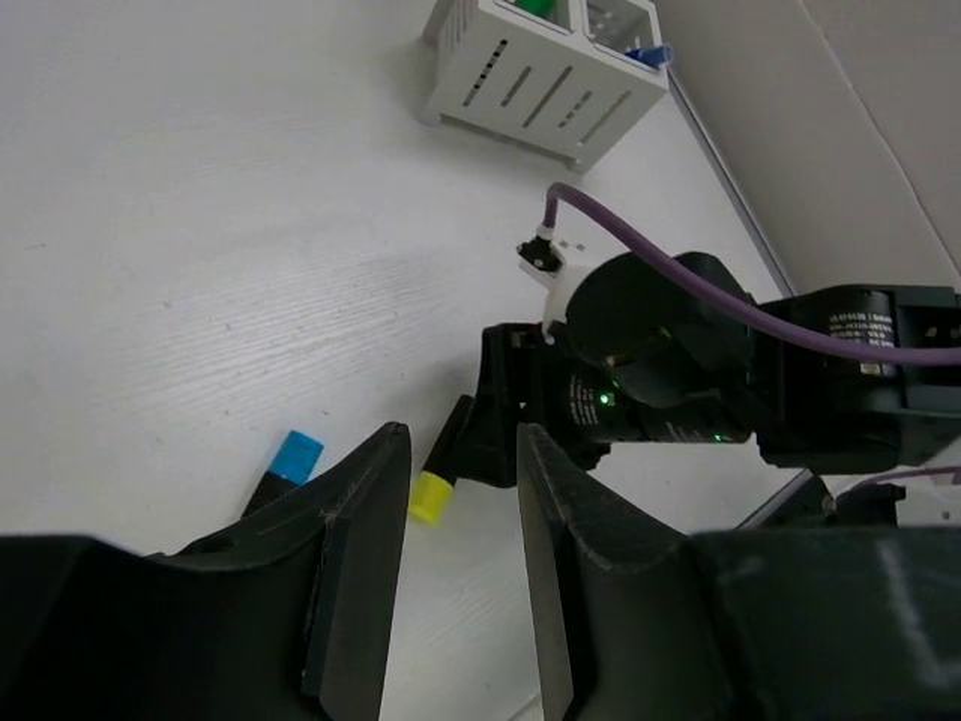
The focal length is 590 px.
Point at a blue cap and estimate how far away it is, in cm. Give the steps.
Position in the image: (298, 454)
Endpoints: (286, 478), (306, 436)
Size in pixels = √((306 - 286)² + (478 - 436)²) = 47 px
Actual size ≈ 3.0 cm
Depth = focal length · actual size / size in pixels = 590 · 3.0 / 47 = 37.7 cm
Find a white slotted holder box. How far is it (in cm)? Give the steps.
Position in the image: (551, 83)
Endpoints: (436, 86), (667, 86)
Size in pixels = 667 - 436 = 231 px
Actual size ≈ 20.2 cm
Depth = focal length · actual size / size in pixels = 590 · 20.2 / 231 = 51.6 cm
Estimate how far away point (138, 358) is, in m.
0.38
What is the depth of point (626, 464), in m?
0.53
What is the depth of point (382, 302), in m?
0.47
